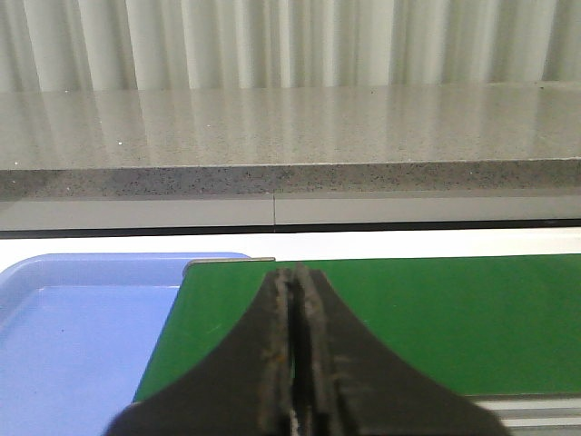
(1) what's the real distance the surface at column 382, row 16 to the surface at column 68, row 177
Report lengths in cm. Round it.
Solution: Roughly 73 centimeters.
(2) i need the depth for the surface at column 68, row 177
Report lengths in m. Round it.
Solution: Looks like 0.55 meters.
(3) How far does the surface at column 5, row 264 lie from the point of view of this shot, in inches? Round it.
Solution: 20 inches, roughly.
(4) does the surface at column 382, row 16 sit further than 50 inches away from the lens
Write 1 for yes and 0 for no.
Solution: 0
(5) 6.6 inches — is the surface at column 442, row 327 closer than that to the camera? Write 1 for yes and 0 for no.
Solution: 0
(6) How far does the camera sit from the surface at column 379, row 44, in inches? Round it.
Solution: About 39 inches from the camera.
